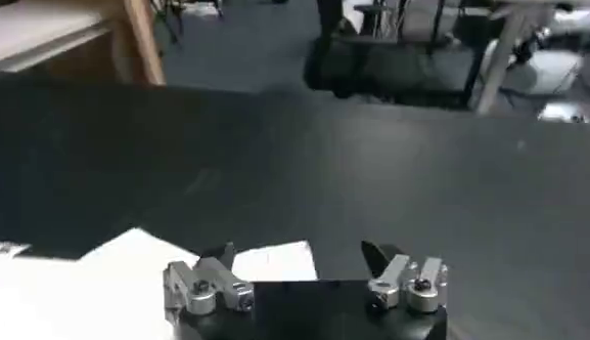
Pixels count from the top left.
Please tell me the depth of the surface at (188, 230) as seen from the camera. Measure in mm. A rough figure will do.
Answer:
301 mm.
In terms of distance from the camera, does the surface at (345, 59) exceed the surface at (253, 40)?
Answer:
No.
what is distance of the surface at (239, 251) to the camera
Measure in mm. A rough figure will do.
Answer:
284 mm.
